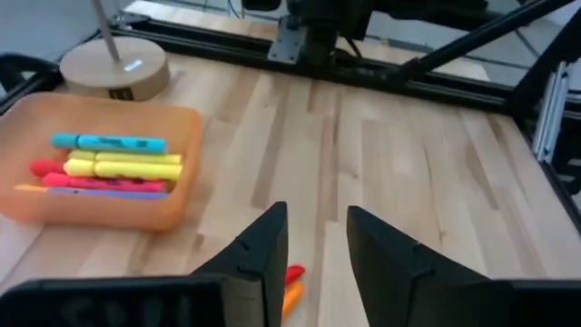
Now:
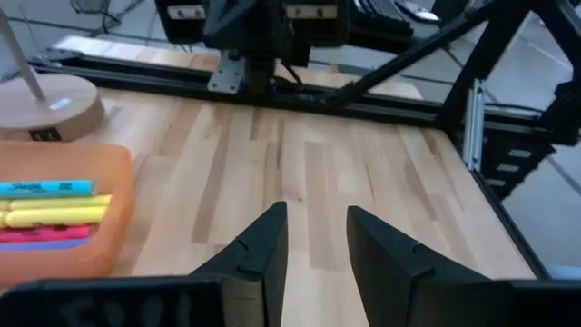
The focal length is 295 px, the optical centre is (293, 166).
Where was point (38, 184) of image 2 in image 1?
[119, 140]
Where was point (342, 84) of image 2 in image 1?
[405, 60]
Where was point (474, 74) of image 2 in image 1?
[561, 57]
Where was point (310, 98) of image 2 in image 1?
[369, 73]
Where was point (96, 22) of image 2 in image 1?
out of view
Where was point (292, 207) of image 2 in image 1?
[348, 182]
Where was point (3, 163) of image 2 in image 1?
[88, 118]
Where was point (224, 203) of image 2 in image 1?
[282, 172]
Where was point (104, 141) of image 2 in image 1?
[173, 104]
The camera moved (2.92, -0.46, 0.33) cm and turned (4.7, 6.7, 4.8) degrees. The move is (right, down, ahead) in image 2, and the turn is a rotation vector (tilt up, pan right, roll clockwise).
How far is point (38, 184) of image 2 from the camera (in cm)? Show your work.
Match in image 1: (119, 140)
Lens distortion: small
With the camera's turn undone = (119, 140) rotated by (-4.7, -6.7, -4.8) degrees = (69, 180)
Shift in x = 69 − 38 = 31 px
Pixels from centre = 69 − 293 = -224 px
Depth = (focal length × move right − pixels from centre × move ahead) / shift = (295 × 2.92 − (-224) × 0.33) / 31 = (861.4 − (-73.92)) / 31 = 935.32 / 31 = 30.2 cm
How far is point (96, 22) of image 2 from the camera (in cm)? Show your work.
Match in image 1: out of view, so can't triangulate
Estimated depth ≈ 264.9 cm
